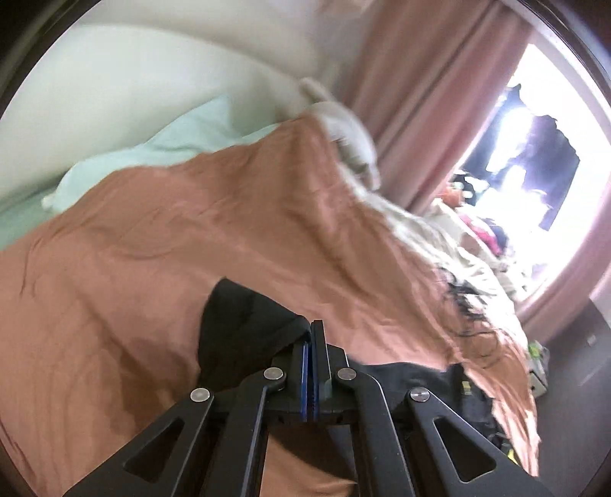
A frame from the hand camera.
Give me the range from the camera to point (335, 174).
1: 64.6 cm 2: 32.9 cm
1
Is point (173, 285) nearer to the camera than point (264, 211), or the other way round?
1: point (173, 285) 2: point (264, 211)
1
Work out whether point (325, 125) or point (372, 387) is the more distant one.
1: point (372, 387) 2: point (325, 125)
2
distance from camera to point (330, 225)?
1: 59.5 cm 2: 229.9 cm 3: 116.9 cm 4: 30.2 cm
1
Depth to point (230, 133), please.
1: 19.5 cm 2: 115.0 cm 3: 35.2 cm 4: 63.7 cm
4
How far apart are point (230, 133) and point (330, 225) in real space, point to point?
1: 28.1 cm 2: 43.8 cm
2
